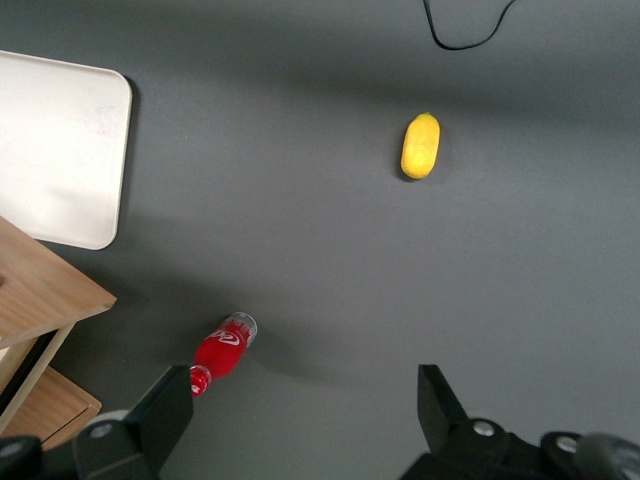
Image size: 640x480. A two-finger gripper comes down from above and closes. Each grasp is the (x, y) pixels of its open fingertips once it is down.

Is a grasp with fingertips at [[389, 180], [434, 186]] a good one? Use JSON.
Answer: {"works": false, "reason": "slips"}

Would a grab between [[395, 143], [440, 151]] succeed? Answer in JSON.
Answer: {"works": true}

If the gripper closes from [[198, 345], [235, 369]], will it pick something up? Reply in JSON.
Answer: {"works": false, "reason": "slips"}

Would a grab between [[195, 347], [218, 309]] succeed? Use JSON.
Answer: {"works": false, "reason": "misses"}

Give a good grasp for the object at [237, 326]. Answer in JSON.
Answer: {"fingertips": [[193, 352], [230, 377]]}

